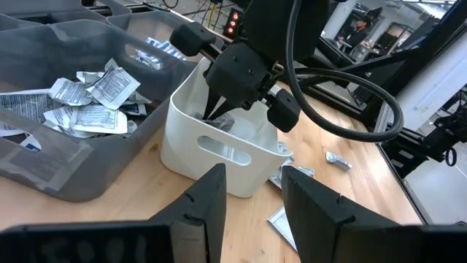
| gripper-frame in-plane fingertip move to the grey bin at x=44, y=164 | Left 150 mm; down 24 mm |
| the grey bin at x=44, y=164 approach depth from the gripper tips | 56 mm |
